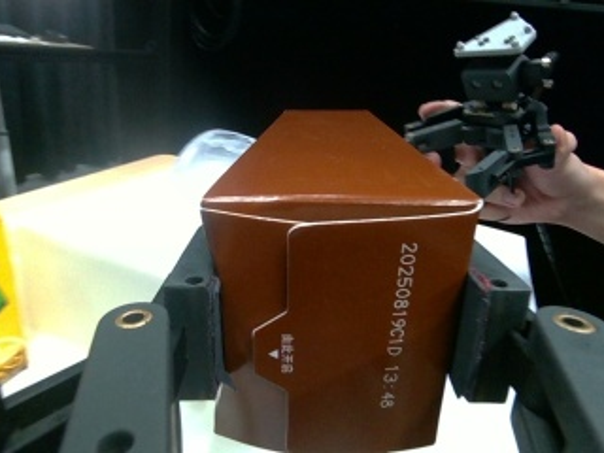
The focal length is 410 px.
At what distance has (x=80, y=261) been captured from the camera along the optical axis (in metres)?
0.236

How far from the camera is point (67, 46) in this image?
3.928 ft

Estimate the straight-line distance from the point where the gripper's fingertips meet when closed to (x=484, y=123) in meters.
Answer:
0.294

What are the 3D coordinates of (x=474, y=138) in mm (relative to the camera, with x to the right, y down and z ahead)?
(148, -76, 357)

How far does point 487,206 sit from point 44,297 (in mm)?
352

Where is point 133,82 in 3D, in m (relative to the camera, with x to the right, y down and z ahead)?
(-0.679, -0.580, 1.617)

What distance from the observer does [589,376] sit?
0.054 meters

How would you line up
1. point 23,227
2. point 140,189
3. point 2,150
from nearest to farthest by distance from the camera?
point 23,227, point 140,189, point 2,150

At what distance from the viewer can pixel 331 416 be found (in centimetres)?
8.7

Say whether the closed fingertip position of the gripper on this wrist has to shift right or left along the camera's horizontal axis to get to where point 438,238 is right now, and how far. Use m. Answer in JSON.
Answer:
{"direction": "right", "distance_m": 0.019}

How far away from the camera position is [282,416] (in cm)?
8.7

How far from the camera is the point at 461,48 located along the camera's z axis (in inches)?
13.60

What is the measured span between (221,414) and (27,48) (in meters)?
1.302

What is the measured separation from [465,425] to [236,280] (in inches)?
9.68

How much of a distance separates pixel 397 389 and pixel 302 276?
33 millimetres

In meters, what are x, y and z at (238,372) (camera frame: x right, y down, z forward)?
(-0.013, 0.030, 0.085)

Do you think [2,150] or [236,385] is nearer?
[236,385]

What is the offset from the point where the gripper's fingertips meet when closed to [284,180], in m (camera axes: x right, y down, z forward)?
(-0.009, -0.017, -0.031)

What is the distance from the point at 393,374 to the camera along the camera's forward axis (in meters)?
0.084

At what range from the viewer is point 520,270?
470mm

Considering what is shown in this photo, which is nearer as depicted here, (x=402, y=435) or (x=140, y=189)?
(x=402, y=435)

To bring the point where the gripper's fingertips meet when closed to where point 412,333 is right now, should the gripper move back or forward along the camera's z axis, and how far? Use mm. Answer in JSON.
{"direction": "back", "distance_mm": 33}

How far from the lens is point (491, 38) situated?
1.090ft

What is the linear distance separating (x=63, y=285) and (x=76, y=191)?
311 mm

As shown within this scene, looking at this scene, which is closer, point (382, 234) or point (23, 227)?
point (382, 234)

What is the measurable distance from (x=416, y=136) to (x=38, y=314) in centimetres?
32.1

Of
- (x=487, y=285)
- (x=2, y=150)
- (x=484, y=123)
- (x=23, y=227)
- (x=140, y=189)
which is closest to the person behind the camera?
(x=487, y=285)
